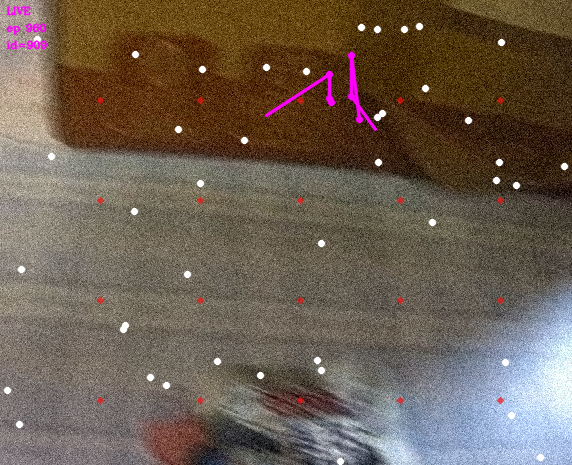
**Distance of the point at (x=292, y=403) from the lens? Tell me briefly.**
6.1 inches from the camera.

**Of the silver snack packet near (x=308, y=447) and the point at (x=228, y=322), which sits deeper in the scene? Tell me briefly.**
The point at (x=228, y=322), it's more distant.

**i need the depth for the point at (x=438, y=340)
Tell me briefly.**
Depth: 8.3 inches.

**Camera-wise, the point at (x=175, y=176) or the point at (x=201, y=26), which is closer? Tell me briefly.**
The point at (x=201, y=26) is nearer.

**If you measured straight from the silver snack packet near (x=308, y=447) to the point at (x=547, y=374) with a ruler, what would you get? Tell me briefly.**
I'd say 4.2 inches.

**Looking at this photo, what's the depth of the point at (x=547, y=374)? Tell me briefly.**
Roughly 8.3 inches from the viewpoint.

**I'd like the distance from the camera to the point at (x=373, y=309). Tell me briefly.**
The depth is 8.4 inches.

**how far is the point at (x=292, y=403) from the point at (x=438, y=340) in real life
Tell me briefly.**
Around 2.9 inches.

